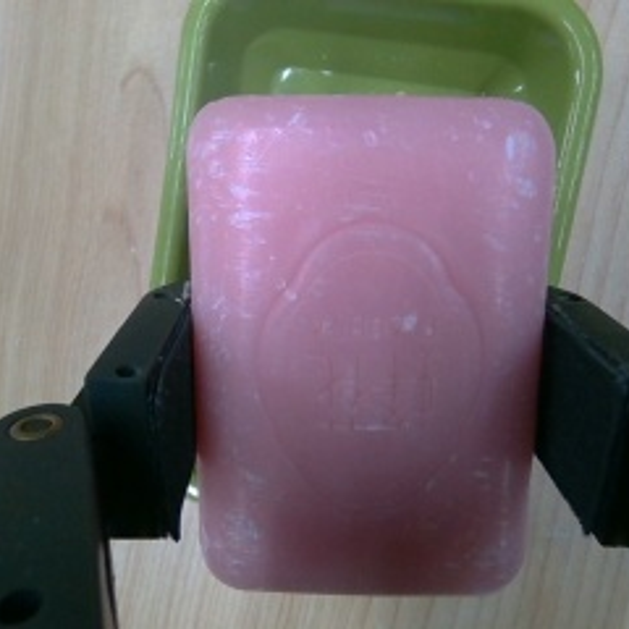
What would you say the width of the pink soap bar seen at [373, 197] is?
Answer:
2 inches
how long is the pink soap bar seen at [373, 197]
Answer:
3 inches
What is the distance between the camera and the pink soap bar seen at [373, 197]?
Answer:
3 inches
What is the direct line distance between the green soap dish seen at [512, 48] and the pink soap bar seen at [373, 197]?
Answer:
3 inches
